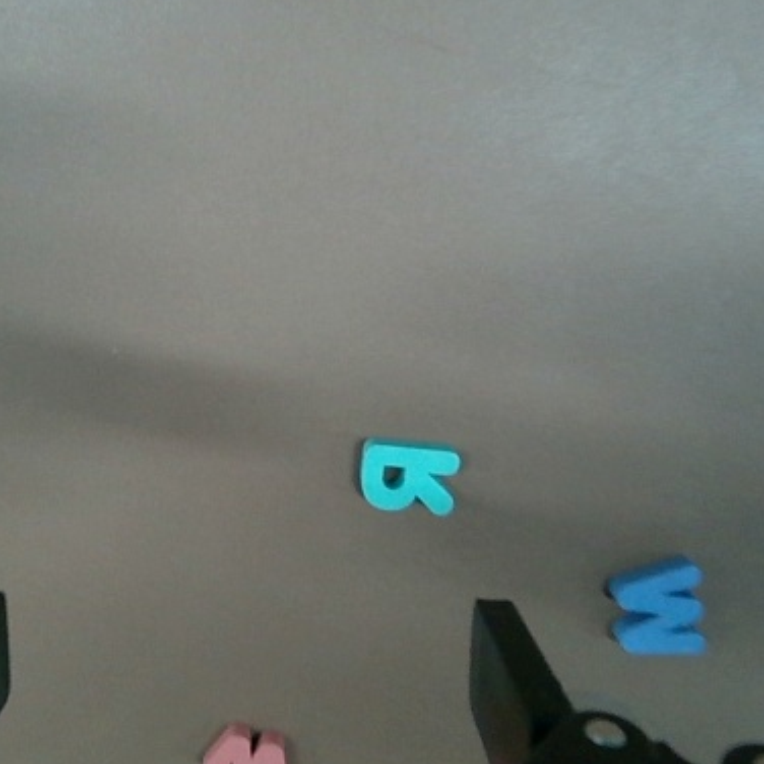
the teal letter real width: 0.03 m.
